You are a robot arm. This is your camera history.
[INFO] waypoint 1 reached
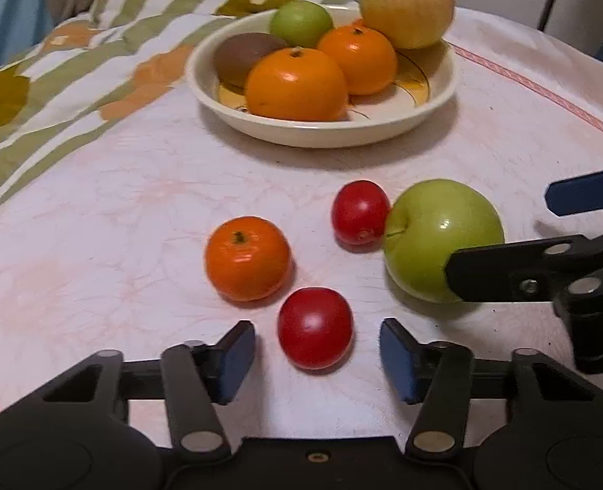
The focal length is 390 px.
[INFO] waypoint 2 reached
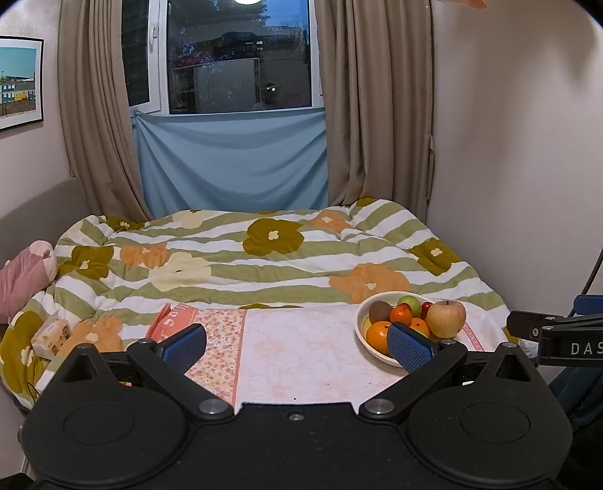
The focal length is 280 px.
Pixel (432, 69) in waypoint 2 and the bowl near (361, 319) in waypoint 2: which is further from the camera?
That's pixel (432, 69) in waypoint 2.
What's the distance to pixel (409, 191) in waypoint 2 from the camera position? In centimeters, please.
Estimated at 156.5 cm.
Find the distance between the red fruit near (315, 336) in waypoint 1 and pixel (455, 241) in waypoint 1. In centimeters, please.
About 6.5 cm, straight-line.
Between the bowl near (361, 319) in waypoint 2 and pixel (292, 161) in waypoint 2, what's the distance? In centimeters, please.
About 129.4 cm apart.
